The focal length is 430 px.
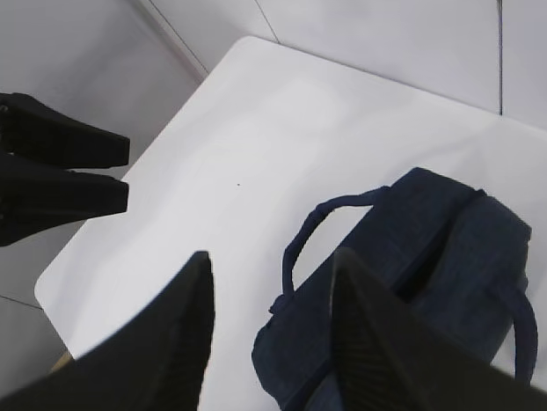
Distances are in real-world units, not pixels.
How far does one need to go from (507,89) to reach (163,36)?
976mm

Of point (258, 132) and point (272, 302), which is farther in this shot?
point (258, 132)

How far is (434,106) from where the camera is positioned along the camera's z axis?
560 mm

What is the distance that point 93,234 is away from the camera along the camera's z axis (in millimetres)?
755

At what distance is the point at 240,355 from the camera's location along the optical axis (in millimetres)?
540

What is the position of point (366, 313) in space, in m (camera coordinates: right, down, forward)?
(0.018, 0.021, 0.087)

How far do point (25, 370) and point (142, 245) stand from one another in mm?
1153

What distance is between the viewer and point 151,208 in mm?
718

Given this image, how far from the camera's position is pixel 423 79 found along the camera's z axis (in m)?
0.575

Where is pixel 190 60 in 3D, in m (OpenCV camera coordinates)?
(-0.244, -0.426, 1.255)

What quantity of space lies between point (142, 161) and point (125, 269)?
205 mm

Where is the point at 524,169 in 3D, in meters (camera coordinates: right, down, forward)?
(0.276, -0.040, 0.477)

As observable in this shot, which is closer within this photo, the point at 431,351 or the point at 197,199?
the point at 431,351

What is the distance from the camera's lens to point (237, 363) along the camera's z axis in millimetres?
536

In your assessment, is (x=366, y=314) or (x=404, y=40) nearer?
(x=366, y=314)

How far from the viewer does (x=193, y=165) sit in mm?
717

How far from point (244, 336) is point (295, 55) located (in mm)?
455

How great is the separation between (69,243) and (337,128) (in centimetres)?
51.2

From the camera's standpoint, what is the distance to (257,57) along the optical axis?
76.4 cm

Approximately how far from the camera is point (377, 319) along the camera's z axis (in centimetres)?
8.5

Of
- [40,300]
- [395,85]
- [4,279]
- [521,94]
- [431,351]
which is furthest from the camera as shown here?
[4,279]

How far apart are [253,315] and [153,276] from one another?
18.8cm

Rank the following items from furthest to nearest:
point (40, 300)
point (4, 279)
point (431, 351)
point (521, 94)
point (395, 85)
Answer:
point (4, 279)
point (40, 300)
point (395, 85)
point (521, 94)
point (431, 351)
